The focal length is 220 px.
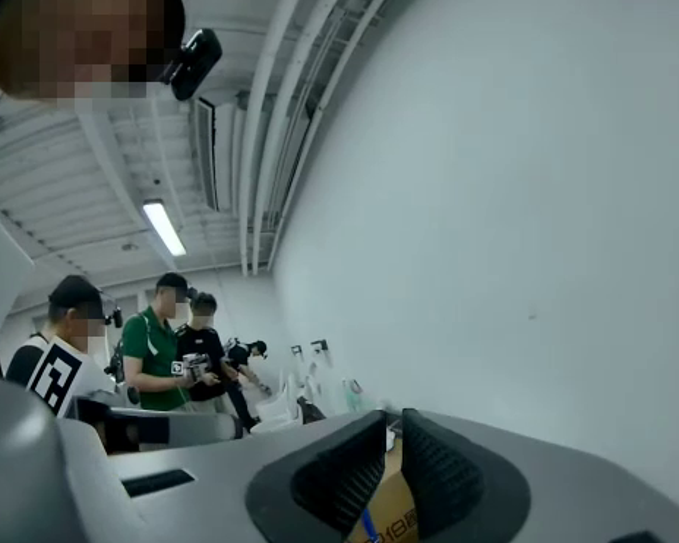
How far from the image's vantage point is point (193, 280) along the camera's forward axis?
3.79m

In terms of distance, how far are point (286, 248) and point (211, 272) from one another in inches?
75.96

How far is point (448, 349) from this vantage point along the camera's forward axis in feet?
2.33

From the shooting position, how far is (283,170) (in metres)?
2.02

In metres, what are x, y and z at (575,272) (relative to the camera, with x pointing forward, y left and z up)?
(0.330, -0.524, 0.014)

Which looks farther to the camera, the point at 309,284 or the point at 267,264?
the point at 267,264

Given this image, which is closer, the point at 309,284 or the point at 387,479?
the point at 387,479

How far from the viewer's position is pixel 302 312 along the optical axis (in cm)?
255.1

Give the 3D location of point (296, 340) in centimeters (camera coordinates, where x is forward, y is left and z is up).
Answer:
(306.9, 62.4, -94.5)

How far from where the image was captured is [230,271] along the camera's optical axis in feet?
13.23

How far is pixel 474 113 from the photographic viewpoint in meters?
0.53

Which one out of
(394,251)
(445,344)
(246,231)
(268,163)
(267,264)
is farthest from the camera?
(267,264)

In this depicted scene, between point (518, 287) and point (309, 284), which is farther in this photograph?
point (309, 284)

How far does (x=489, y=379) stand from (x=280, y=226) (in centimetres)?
269.5

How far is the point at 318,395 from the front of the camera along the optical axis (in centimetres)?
140.0

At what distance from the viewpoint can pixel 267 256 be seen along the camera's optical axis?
3.88m

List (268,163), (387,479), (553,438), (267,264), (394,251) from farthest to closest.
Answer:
1. (267,264)
2. (268,163)
3. (394,251)
4. (387,479)
5. (553,438)

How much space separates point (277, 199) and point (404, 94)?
1887 millimetres

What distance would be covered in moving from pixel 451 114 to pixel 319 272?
146.3 cm

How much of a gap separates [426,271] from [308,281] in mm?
1532

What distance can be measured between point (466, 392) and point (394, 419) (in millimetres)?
360

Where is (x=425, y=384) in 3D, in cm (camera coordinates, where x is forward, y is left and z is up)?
(84.2, -35.9, -49.2)

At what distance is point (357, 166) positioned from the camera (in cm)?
117.9
